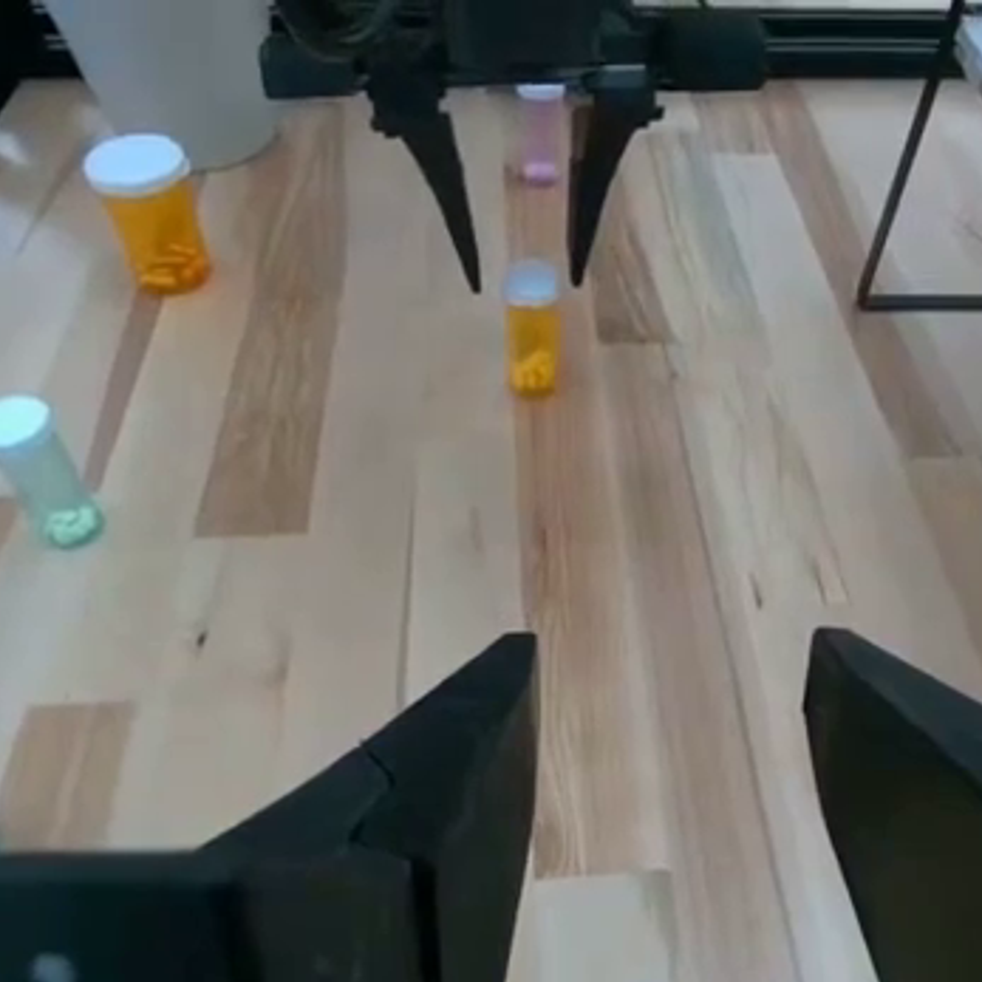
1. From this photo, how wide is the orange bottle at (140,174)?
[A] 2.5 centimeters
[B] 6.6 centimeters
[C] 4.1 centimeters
C
